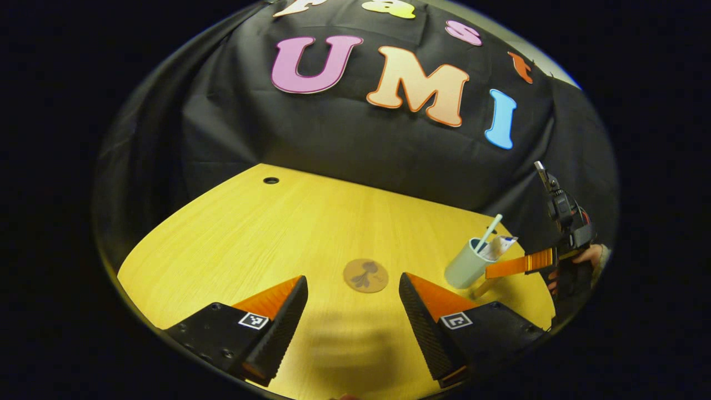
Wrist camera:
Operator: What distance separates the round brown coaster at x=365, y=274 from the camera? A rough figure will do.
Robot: The depth is 287 mm.
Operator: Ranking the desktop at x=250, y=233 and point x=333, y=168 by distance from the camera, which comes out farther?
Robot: It would be point x=333, y=168.
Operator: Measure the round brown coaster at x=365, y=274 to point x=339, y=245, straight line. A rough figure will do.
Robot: Close to 87 mm.
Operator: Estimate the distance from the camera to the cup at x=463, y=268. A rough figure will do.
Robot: Its depth is about 260 mm.
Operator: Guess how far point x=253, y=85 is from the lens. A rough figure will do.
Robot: I'd estimate 422 mm.
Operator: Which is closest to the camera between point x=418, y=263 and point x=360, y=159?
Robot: It's point x=418, y=263.
